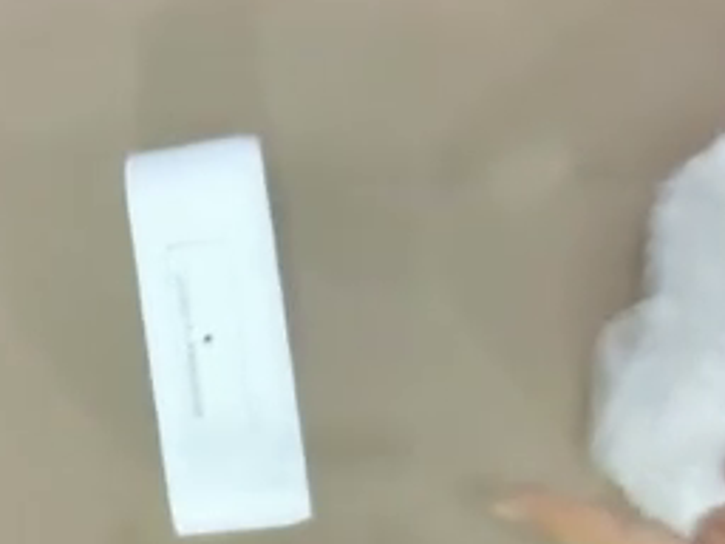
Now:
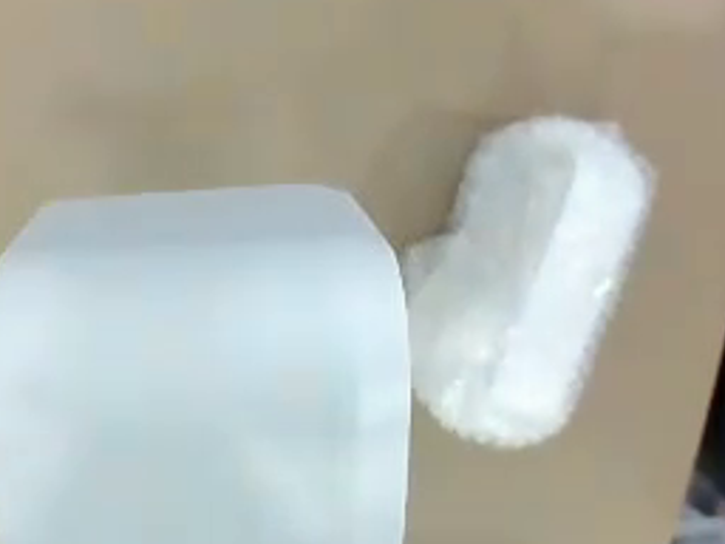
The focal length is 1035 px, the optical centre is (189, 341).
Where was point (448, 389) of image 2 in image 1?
[686, 481]
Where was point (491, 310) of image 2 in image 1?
[714, 363]
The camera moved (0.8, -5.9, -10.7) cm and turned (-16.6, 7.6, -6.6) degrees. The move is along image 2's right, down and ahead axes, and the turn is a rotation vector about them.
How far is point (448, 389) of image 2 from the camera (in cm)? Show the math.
Match in image 1: (686, 481)
Lens distortion: too large to triangulate
Estimated depth ≈ 46.8 cm
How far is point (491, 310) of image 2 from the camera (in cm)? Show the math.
Match in image 1: (714, 363)
Lens distortion: too large to triangulate
Estimated depth ≈ 45.6 cm
